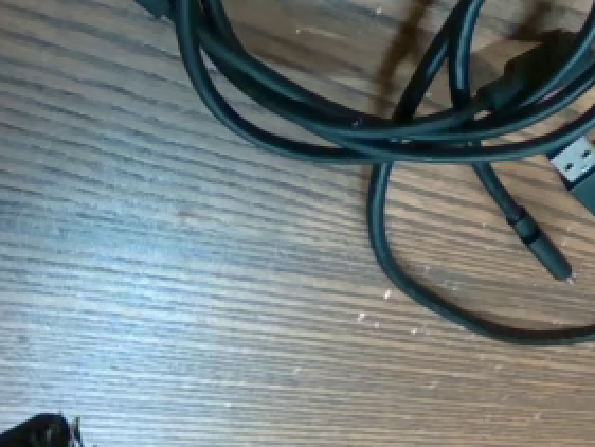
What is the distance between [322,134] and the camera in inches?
6.31

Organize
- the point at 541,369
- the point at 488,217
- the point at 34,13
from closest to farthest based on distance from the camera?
the point at 34,13
the point at 488,217
the point at 541,369

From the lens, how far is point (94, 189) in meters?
0.175

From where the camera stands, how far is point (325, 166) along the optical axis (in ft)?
0.594

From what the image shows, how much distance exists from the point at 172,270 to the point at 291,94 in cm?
6.3

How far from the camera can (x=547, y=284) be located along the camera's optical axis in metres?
0.219

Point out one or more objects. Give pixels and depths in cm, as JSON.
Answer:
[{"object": "USB plug", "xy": [585, 170], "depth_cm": 18.6}]

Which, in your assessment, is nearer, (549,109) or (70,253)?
(549,109)

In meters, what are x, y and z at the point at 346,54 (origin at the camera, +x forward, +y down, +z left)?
(0.164, -0.041, -0.012)

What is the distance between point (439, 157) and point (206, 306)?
0.265ft

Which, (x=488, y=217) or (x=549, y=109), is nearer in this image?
(x=549, y=109)

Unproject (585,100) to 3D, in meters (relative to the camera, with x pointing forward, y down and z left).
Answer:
(0.180, -0.034, -0.080)

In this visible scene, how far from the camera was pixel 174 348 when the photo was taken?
0.208 metres

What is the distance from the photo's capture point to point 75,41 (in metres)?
0.155

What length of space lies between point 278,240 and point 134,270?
3.8 centimetres

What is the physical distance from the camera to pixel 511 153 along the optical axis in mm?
164

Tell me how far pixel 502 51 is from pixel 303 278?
8.4cm

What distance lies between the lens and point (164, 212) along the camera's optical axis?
18.2cm
